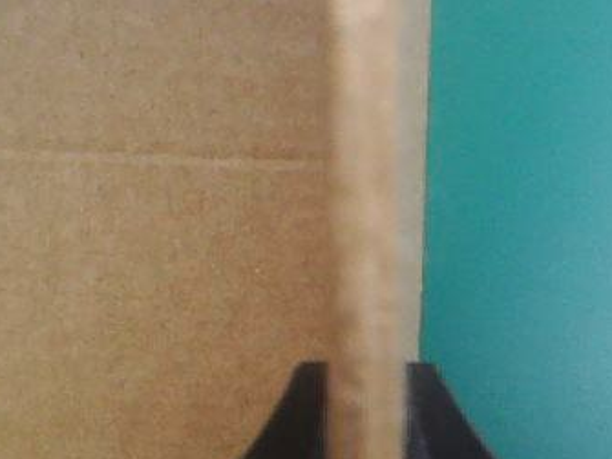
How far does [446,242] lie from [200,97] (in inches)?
13.02

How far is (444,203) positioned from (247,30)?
13.45 inches

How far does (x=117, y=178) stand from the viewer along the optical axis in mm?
171

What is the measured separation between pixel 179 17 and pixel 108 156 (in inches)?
1.15

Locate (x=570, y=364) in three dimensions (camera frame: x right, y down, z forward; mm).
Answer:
(127, 65, 430)

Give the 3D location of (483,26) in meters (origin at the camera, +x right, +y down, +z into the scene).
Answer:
(0.106, -0.122, 0.532)

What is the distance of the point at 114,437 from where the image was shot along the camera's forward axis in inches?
7.16

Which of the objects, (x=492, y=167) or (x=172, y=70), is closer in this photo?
(x=172, y=70)

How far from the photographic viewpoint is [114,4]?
165mm

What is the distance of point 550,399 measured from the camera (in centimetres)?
42.8

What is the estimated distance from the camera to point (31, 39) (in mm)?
168

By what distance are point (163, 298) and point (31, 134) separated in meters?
0.039

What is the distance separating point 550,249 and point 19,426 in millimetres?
330

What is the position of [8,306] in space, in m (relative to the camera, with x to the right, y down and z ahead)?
(-0.057, 0.015, 0.180)

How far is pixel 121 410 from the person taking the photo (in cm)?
18.1

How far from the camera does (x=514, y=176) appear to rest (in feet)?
1.584

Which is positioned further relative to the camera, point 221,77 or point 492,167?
point 492,167

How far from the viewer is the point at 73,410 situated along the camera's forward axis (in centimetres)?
18.2

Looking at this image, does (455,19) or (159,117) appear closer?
(159,117)

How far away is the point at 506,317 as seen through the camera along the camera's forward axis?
0.452 meters

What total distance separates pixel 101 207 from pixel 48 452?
0.051m
